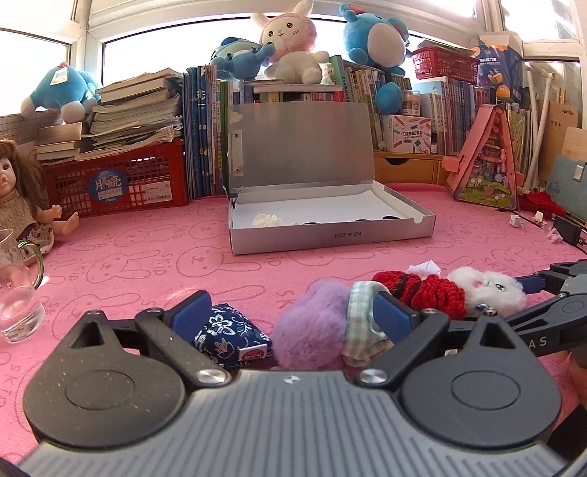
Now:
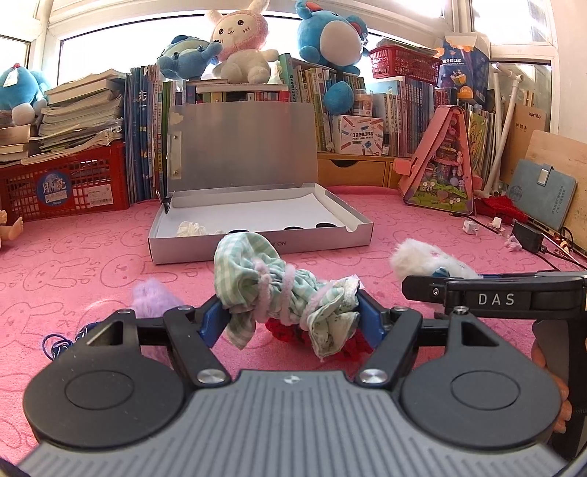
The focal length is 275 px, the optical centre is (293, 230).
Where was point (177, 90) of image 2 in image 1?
[235, 90]
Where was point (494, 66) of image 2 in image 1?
[527, 64]
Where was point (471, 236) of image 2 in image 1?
[517, 229]
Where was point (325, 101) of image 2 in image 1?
[376, 101]
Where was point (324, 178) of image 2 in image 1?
[379, 176]
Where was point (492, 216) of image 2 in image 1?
[533, 211]
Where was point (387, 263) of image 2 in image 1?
[450, 252]
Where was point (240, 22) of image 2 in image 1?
[289, 25]
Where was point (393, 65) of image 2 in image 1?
[436, 66]
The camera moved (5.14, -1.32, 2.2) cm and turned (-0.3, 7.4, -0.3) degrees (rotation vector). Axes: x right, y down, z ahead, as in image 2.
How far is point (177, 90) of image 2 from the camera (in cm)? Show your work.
Same point in image 1: (235, 90)
Lens distortion: too large to triangulate
Estimated depth ≈ 48.3 cm
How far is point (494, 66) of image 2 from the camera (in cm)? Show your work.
Same point in image 1: (527, 64)
Lens distortion: too large to triangulate
Estimated depth ≈ 61.4 cm
